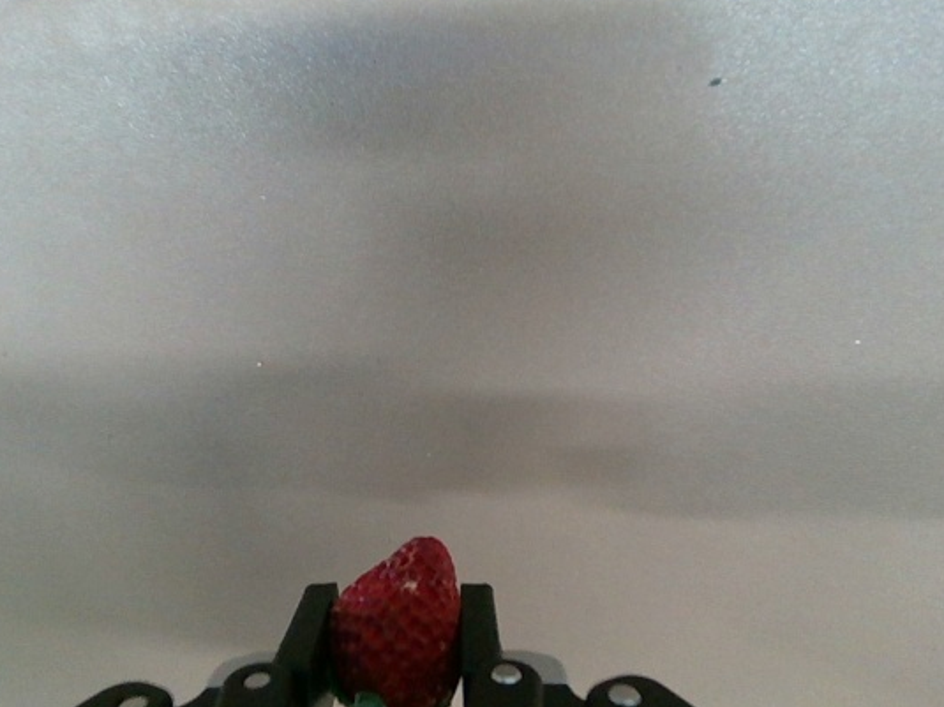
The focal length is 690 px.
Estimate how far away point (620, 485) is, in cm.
21.4
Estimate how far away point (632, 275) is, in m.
0.186
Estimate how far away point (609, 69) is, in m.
0.166
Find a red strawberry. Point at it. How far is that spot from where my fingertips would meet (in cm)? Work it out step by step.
Where the fingertips would meet: at (398, 619), depth ~ 16.4 cm
Red strawberry: at (394, 623), depth ~ 13.3 cm
Forward = object depth - fingertip depth = 13.3 - 16.4 = -3.1 cm
Right of the fingertips ~ 0.1 cm
Down from the fingertips ~ -1.0 cm
Distance = sqrt(forward**2 + right**2 + down**2) = sqrt((-3.1)**2 + 0.1**2 + (-1.0)**2) = 3.3 cm
